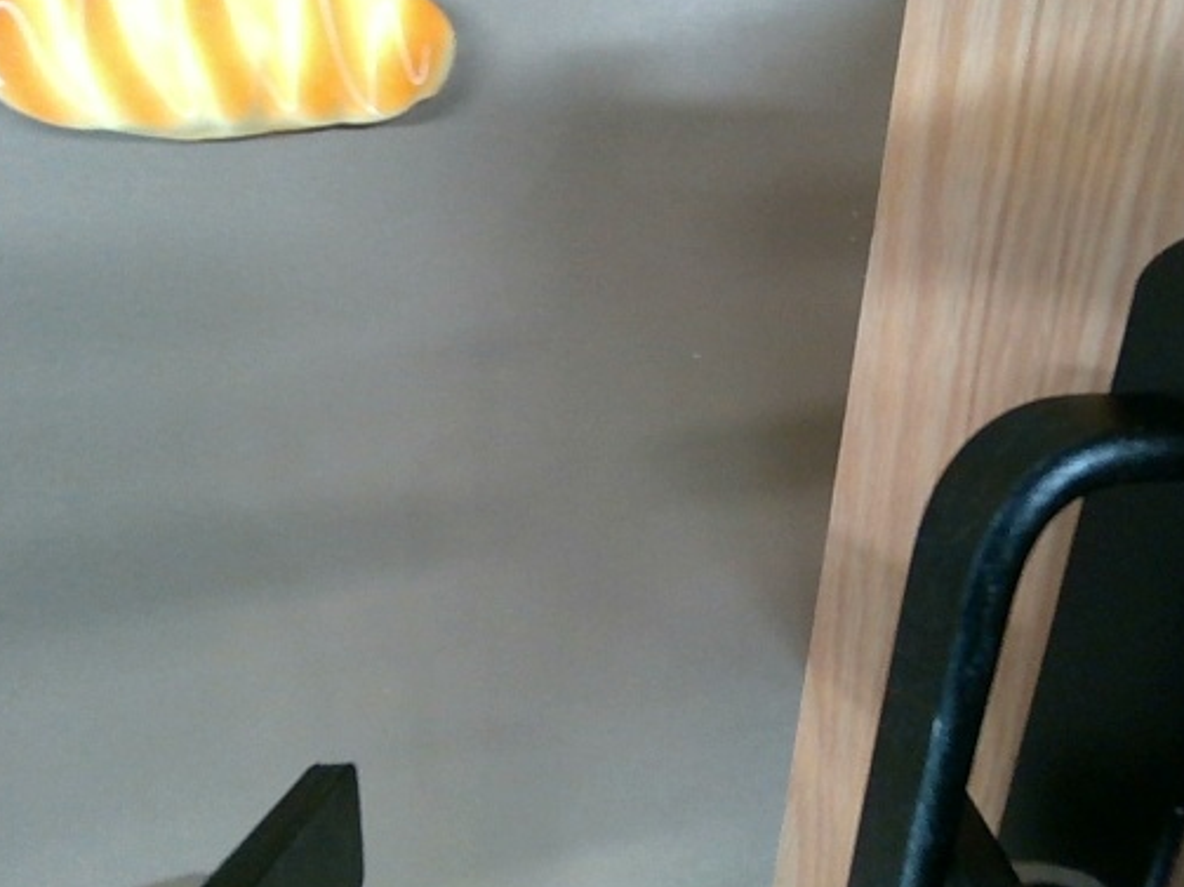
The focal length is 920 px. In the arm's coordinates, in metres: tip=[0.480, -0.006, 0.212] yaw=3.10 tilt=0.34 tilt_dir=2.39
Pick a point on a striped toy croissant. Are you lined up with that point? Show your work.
Striped toy croissant: at (182, 19)
Spot straight below the gripper: (514, 379)
Error right in the image ≈ -0.085 m
Error up in the image ≈ 0.125 m
Image right, in the arm's axes = (cos(yaw), sin(yaw)) = (cos(3.10), sin(3.10)) = (-0.999, 0.042)
Image up, in the arm's axes = (-sin(yaw), cos(yaw)) = (-0.042, -0.999)
Move = error right × image right + error up × image up = -0.085 × (-0.999, 0.042) + 0.125 × (-0.042, -0.999) = (0.080, -0.128) m
New position = tip + move = (0.480, -0.006) + (0.080, -0.128) = (0.560, -0.134) m
Distance to move = √(0.080² + (-0.128)²) = 0.151 m
Lined up (within 0.02 m)? 0.151 ≥ 0.02, so no
